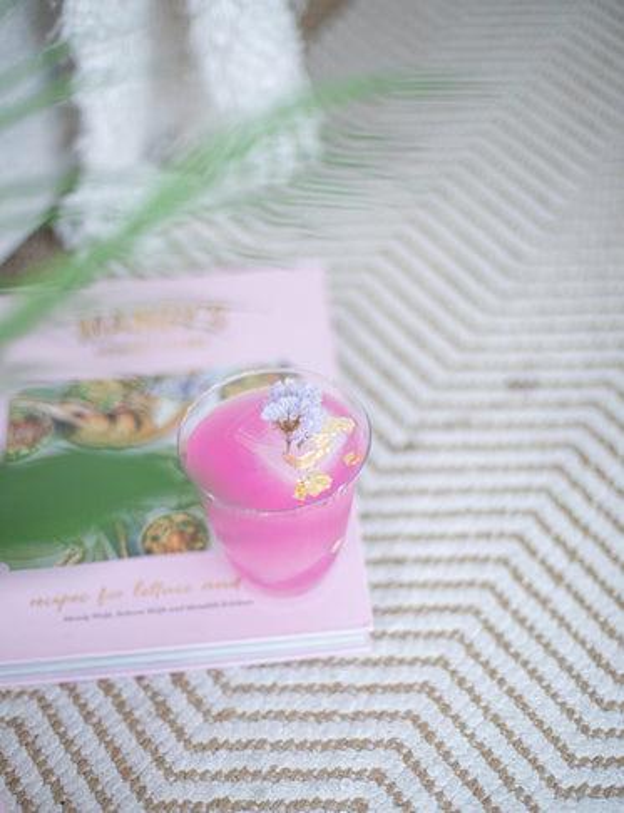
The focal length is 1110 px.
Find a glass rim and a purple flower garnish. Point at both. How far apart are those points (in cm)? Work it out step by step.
Glass rim: pixel (281, 372), depth ≈ 51.7 cm
Purple flower garnish: pixel (295, 410), depth ≈ 47.7 cm
Difference across the image ≈ 1.9 cm
Depth difference = 51.7 − 47.7 = 4.0 cm
Straight-line distance = √(difference across the image² + depth difference²) = √(1.9² + 4.0²) = 4.4 cm
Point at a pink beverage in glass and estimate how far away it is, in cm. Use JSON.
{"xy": [276, 472], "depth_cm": 49.0}
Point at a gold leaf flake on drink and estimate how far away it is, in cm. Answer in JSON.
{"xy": [320, 444], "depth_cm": 49.0}
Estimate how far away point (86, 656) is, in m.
0.509
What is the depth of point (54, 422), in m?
0.569
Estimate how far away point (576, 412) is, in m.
0.612
